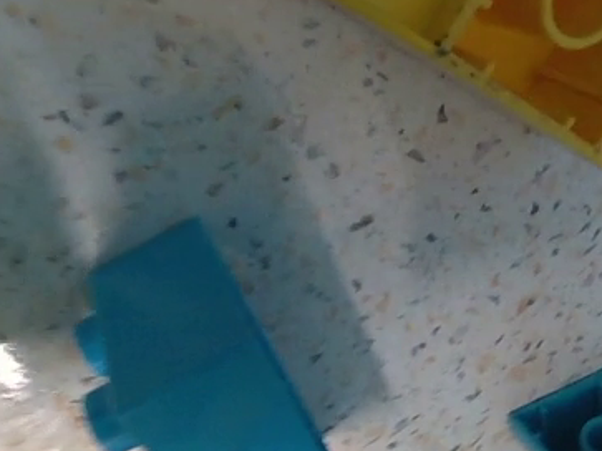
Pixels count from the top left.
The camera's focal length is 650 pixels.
camera range to point (146,286): 9.0 cm
greater camera distance (point (392,408), the blue brick at (211,423)): Point (392,408)
est. distance point (169,277) to the blue brick at (211,423): 2.2 cm
point (304,325) z distance from camera: 11.9 cm
camera range to point (213,163): 9.6 cm
